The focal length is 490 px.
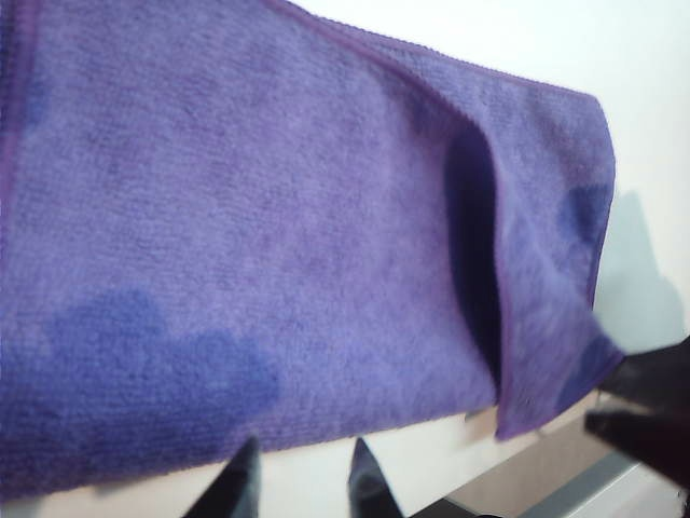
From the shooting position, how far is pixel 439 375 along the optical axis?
0.204 metres

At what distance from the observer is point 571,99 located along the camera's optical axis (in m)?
0.244

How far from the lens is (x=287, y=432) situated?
158mm

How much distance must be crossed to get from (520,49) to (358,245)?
0.137 meters

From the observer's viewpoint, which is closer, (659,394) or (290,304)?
(290,304)

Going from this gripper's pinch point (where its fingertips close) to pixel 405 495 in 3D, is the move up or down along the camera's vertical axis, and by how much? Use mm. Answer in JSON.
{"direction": "down", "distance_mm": 68}

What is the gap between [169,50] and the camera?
130 millimetres

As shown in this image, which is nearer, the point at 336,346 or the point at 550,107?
the point at 336,346

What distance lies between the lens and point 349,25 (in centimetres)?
16.7

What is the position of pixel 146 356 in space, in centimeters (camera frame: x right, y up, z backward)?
(-5.4, -2.5, -12.9)

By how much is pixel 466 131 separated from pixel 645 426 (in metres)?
0.152

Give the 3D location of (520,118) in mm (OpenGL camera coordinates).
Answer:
(77, 66, -226)

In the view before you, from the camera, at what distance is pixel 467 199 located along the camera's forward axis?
8.15 inches

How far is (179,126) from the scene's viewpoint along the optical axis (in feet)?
0.440

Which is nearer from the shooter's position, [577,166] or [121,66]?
[121,66]

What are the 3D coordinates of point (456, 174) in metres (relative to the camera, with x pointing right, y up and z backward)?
(0.042, 0.036, -0.203)

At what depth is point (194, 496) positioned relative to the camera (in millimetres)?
160

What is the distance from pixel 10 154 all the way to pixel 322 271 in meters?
0.093

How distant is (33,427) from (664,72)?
396 mm

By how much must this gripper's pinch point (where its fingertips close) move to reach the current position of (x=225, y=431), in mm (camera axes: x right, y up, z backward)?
(-28, -12, -49)

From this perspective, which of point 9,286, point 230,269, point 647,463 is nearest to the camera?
point 9,286

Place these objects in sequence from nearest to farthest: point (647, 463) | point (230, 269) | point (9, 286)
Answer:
point (9, 286), point (230, 269), point (647, 463)

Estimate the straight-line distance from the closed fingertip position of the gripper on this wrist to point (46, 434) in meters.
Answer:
0.065

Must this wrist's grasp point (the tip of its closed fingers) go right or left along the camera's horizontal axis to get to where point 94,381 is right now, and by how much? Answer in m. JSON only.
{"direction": "left", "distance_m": 0.054}

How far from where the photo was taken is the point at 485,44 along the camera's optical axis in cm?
22.0

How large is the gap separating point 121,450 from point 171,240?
0.056 m
